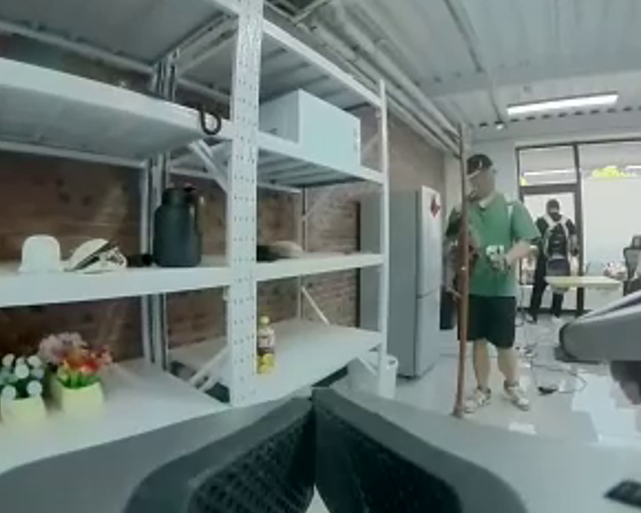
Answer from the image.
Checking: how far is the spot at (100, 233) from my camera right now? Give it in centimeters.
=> 118.0 centimeters
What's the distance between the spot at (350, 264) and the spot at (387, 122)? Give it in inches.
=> 98.3 inches
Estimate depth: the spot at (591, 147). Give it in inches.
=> 164.7 inches
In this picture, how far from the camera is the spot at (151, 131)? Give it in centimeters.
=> 82.1 centimeters
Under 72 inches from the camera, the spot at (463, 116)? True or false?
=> false
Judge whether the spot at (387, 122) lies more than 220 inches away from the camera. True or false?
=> false
